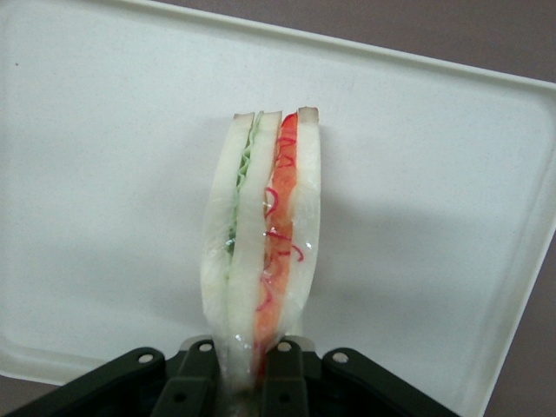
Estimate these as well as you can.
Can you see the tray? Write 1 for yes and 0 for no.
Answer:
1
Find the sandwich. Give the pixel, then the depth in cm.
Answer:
(262, 247), 12.9 cm
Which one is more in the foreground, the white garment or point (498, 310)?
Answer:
not in the image
